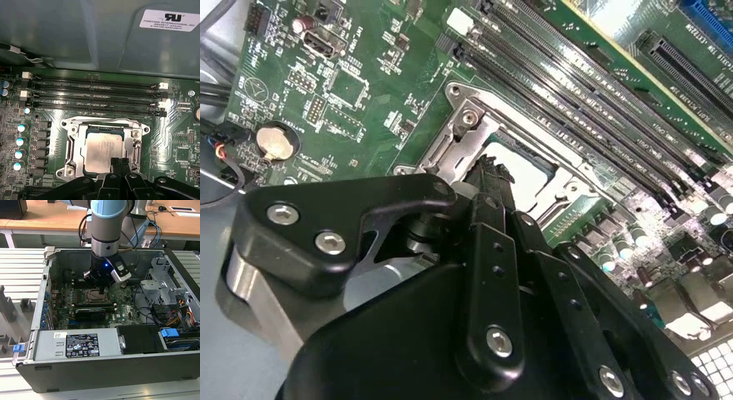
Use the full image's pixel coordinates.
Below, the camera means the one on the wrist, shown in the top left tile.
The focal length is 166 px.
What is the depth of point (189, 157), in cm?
19.1
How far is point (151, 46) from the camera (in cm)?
12.0
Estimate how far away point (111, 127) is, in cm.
18.6
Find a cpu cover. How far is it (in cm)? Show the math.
Pixel: (102, 122)
Opposite edges: (66, 148), (141, 152)
Size in pixels = sqrt((141 - 66)**2 + (152 - 148)**2) = 75 px
True size ~ 8.4 cm
Distance from the camera = focal length * true size / size in pixels = 166 * 8.4 / 75 = 18.6 cm
